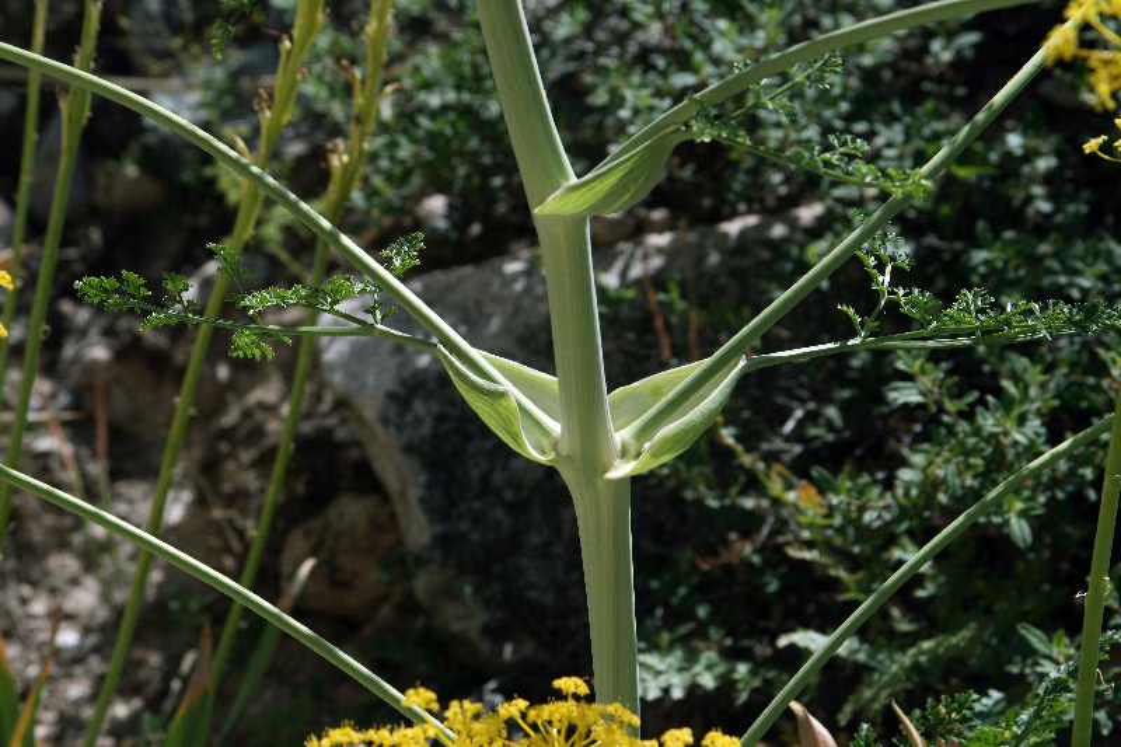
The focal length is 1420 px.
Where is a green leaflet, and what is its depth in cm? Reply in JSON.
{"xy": [615, 181], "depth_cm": 46.2}
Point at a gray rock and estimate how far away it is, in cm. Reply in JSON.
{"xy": [472, 471], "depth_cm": 100.6}
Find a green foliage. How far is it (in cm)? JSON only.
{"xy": [248, 300], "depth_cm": 49.4}
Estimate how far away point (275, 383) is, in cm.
126.3
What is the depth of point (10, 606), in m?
1.23
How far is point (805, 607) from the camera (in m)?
0.96
